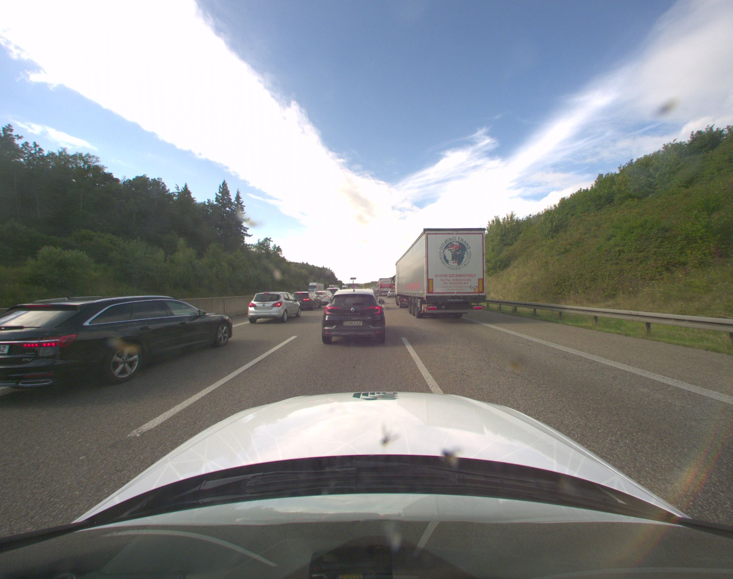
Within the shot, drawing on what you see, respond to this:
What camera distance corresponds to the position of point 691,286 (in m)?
11.6

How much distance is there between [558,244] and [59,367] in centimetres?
3162

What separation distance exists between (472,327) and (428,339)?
345cm

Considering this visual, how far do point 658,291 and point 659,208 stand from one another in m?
13.6

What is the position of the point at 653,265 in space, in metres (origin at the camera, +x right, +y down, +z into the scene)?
(14.05, -1.13, 13.66)

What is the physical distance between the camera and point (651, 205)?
21.7 m

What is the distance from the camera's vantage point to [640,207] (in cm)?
2295

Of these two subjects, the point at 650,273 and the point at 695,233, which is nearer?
the point at 695,233

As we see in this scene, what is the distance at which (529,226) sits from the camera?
4441cm

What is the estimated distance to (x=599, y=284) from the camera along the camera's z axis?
50.1 ft

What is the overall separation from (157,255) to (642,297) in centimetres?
5188

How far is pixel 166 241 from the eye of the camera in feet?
226

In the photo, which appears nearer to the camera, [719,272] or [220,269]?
[719,272]

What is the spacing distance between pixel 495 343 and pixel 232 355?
6.79 metres

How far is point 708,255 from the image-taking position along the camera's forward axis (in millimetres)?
12238

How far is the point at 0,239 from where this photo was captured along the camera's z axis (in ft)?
97.8

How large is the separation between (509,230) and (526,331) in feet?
143

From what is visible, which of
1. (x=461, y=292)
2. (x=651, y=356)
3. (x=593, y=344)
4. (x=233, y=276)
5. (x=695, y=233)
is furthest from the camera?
(x=233, y=276)

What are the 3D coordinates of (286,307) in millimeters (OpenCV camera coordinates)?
(-4110, 939, 13200)

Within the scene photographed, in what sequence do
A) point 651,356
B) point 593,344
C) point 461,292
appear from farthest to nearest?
point 461,292 > point 593,344 > point 651,356

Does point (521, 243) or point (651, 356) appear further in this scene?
point (521, 243)

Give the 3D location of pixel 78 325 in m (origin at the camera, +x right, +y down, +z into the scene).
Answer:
(-4.23, 0.54, 3.96)

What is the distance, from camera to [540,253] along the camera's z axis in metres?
27.6
